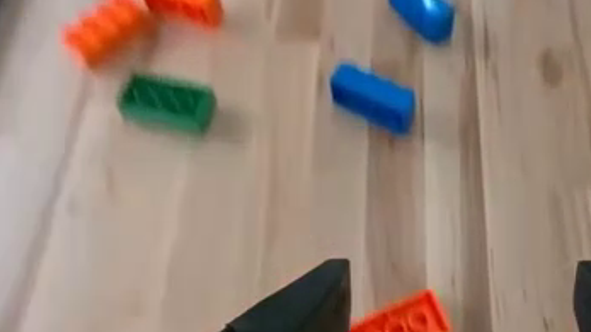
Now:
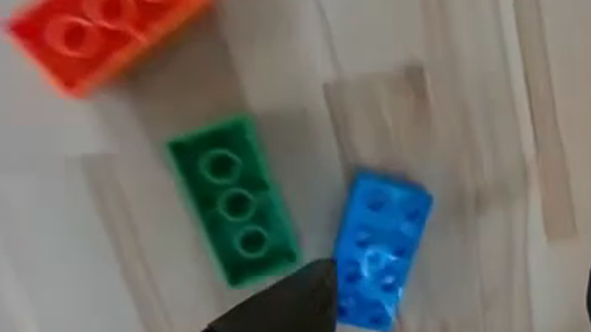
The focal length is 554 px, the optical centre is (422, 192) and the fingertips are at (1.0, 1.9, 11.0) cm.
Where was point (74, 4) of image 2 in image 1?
[381, 324]
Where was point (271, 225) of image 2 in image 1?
out of view
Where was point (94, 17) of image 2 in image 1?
out of view
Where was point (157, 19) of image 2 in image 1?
out of view
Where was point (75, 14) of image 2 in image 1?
[380, 330]
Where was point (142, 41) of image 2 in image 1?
out of view
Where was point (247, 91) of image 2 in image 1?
out of view
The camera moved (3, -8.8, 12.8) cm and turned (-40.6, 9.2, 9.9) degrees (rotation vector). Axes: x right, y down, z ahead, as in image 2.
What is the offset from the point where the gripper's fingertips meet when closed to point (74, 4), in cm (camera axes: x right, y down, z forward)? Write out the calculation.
In image 1: (381, 324)
Lens distortion: small
With the camera's turn undone = (381, 324) rotated by (40.6, -9.2, -9.9) degrees = (267, -78)
Parallax in x = 267 - 74 = 193 px
Pixels from centre = 267 - 422 = -155 px
Depth = (focal length × move right - pixels from centre × move ahead) / parallax = (554 × 3 - (-155) × 12.8) / 193 = (1662 - (-1984)) / 193 = 3646 / 193 = 18.9 cm
Right of the camera ≈ -12.1 cm
Down from the camera ≈ -6.5 cm
From the fingertips = (right, down, depth) - fingertips = (-12.1, -6.5, 18.9) - (1.0, 1.9, 11.0) = (-13.1, -8.4, 7.9) cm
Would closing now pinch that exact spot? no
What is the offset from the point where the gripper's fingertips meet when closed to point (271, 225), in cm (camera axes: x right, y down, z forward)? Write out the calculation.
In image 1: out of view, so can't triangulate
Depth by eye ≈ 22.2 cm
Right of the camera = (x - centre x) × depth / focal length = (271 - 422) × 22.2 / 554 = -6.1 cm
Down from the camera = (y - centre y) × depth / focal length = (225 - 192) × 22.2 / 554 = 1.3 cm
From the fingertips = (right, down, depth) - fingertips = (-6.1, 1.3, 22.2) - (1.0, 1.9, 11.0) = (-7.1, -0.6, 11.2) cm
Would closing now pinch that exact spot? no
